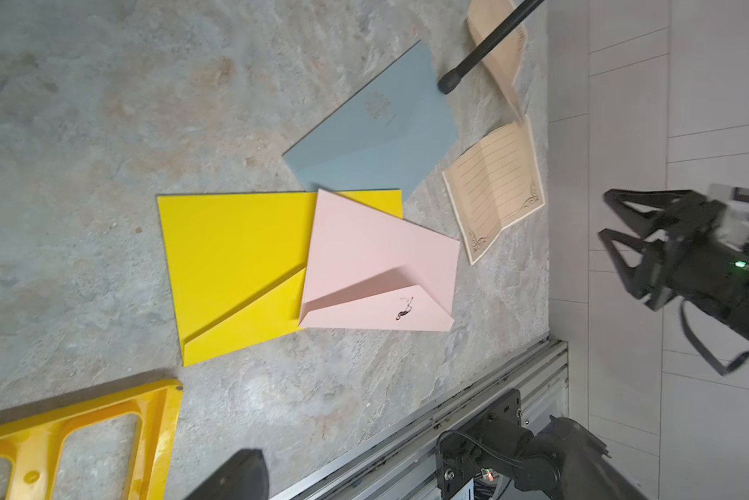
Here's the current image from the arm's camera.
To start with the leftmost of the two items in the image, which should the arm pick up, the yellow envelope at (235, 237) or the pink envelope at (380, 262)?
The yellow envelope.
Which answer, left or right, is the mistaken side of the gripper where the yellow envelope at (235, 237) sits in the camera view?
Right.
